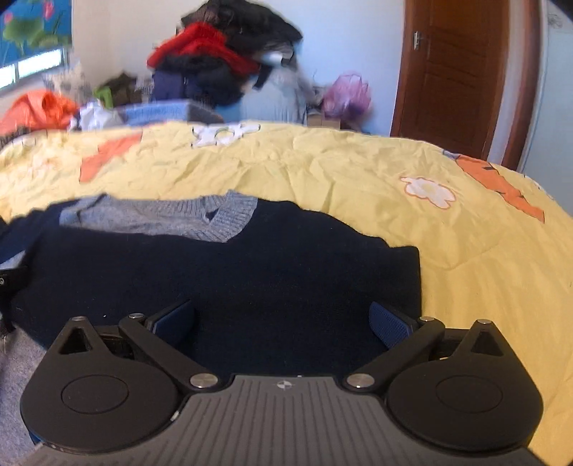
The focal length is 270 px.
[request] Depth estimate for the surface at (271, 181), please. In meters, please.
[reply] 0.257 meters
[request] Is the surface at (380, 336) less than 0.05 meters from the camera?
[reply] No
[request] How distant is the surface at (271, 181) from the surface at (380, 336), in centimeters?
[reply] 18.5 centimeters
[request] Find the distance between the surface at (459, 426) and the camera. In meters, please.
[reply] 0.036 meters
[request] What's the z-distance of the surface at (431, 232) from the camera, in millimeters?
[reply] 200 millimeters
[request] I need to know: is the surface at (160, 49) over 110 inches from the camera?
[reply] No
